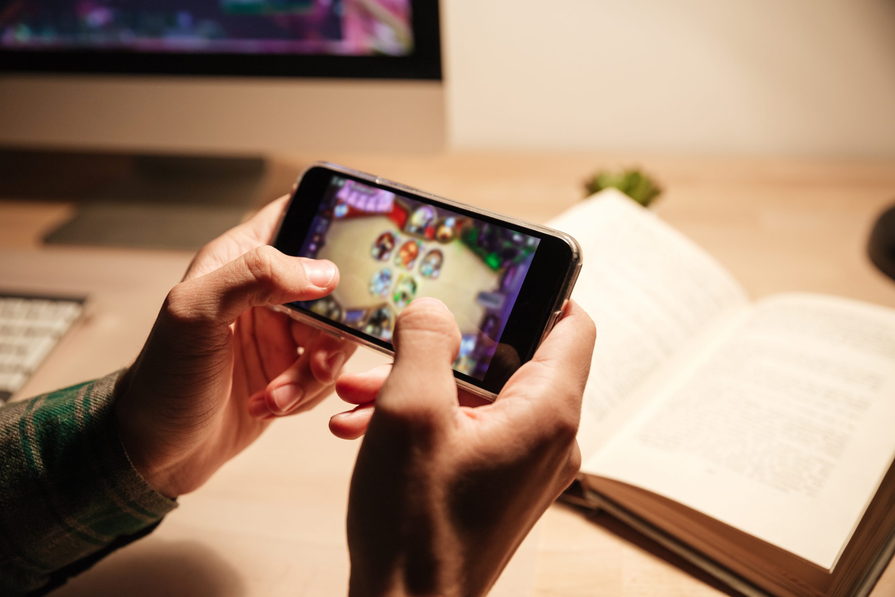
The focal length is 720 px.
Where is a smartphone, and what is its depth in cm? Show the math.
Position in the image: (429, 261)
Endpoints: (284, 216), (560, 315)
Span in pixels = sqrt((560 - 284)**2 + (315 - 216)**2) = 293 px
Physical span ~ 13.9 cm
Depth = focal length * physical span / span in pixels = 720 * 13.9 / 293 = 34.2 cm
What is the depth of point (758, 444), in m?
0.35
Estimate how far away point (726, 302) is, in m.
0.46
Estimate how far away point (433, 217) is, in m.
0.34
